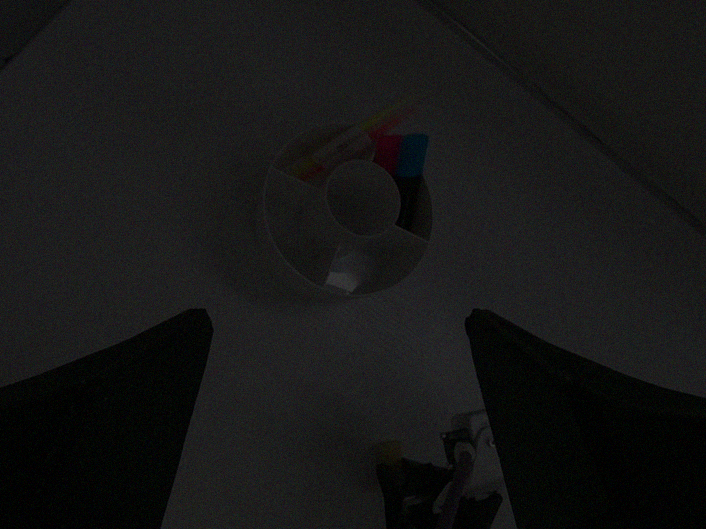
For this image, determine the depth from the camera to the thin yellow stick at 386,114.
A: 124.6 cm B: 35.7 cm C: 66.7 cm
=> B
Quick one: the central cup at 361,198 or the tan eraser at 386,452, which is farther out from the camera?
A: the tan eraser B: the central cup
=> A
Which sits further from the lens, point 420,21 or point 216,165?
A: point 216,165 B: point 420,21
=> B
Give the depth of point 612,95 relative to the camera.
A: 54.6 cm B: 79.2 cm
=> A
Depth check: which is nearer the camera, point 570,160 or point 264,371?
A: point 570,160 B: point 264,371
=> B
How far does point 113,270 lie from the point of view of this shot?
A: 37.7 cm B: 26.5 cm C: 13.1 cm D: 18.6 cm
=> A
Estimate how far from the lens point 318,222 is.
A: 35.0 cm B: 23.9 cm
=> A
